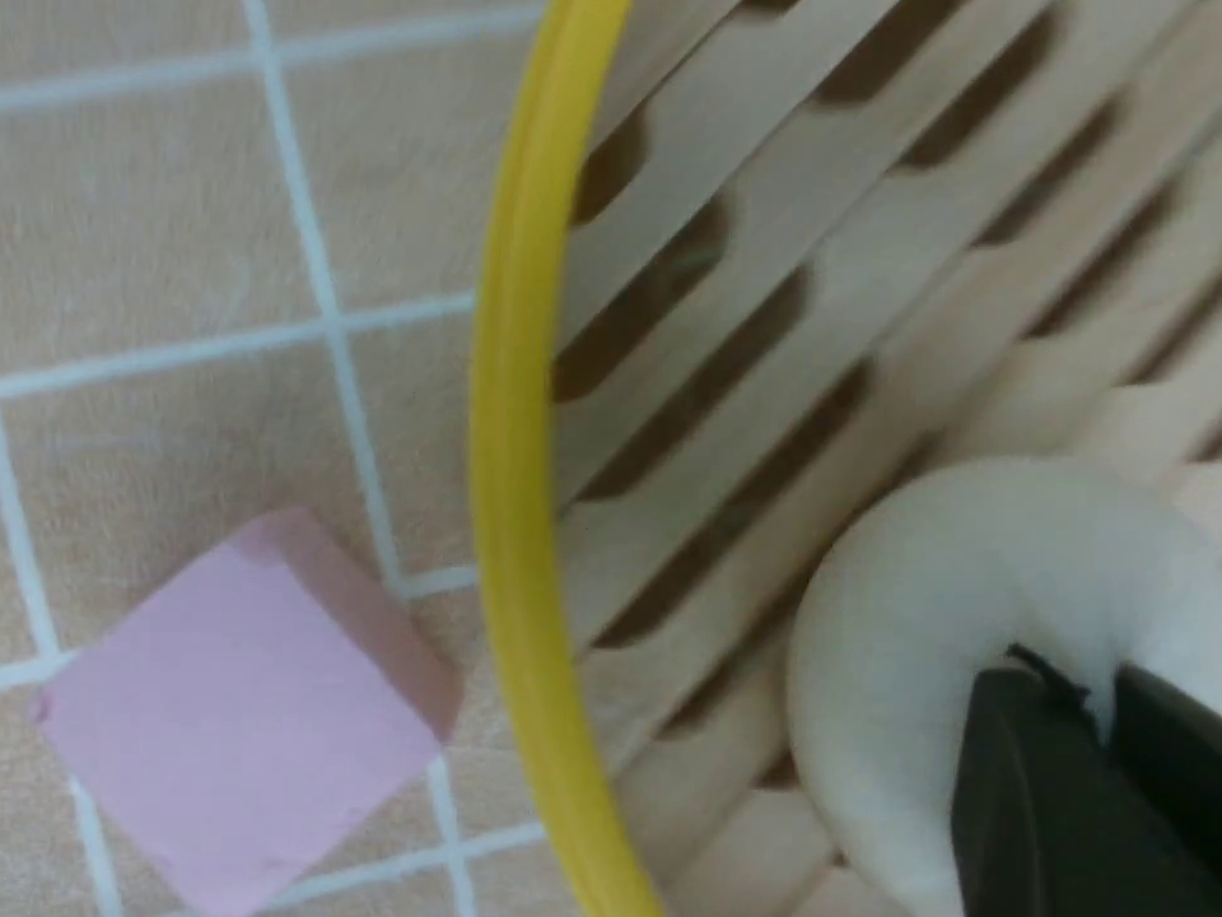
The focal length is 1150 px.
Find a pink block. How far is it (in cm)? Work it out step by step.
Pixel: (248, 715)
Endpoints: (155, 595), (353, 828)
Apparent span = sqrt((353 - 155)^2 + (828 - 595)^2) = 306 px
Real span ≈ 3.5 cm
Distance = focal length * real span / apparent span = 1150 * 3.5 / 306 = 13.2 cm
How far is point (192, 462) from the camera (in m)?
0.165
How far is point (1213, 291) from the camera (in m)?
0.168
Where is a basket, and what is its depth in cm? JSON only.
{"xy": [940, 233], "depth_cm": 16.1}
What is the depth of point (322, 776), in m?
0.130
